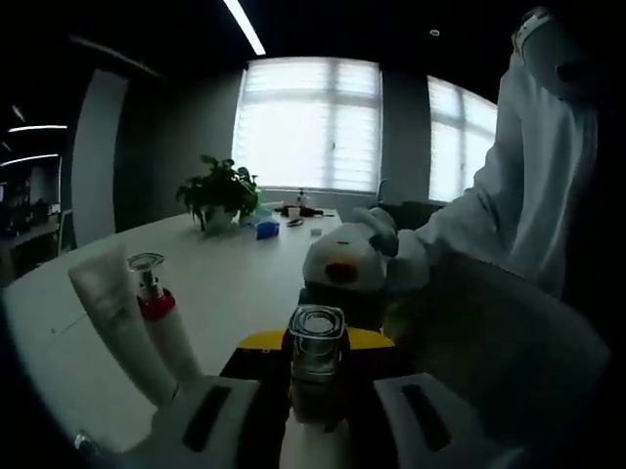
measured distance the spot at (449, 132) to the potted plant seen at (220, 195)	2.82 metres
the spot at (203, 90) range from camera	2.01 metres
3D dist the spot at (206, 201) to the spot at (419, 213)	1.70 metres
straight-line distance the spot at (433, 322) to the spot at (282, 152)	2.41 metres
farther one between the spot at (279, 281) and the potted plant seen at (220, 195)	The potted plant seen at (220, 195)
the spot at (433, 322) distance from lens	0.22 metres
the spot at (206, 201) or the spot at (282, 152) nearer camera	The spot at (206, 201)
depth to the spot at (419, 213)	1.74 metres
